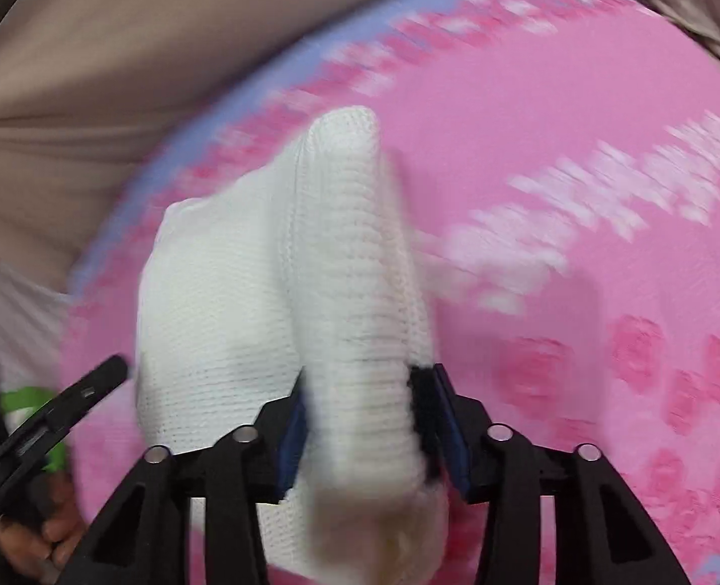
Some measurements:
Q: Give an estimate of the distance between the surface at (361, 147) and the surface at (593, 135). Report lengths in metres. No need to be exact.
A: 0.16 metres
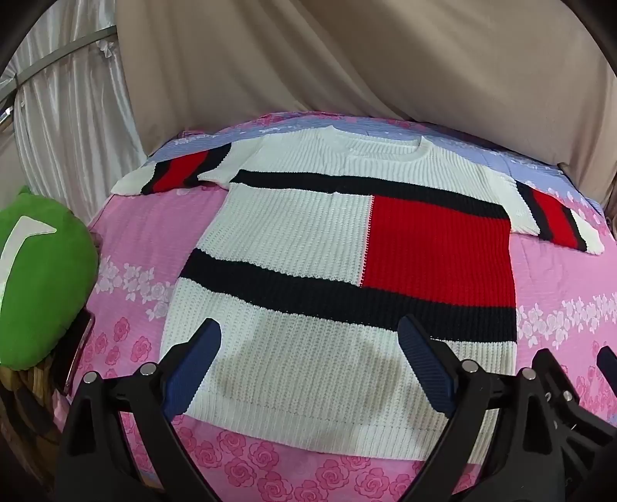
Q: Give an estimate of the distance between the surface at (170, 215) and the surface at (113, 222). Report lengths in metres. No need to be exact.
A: 0.18 metres
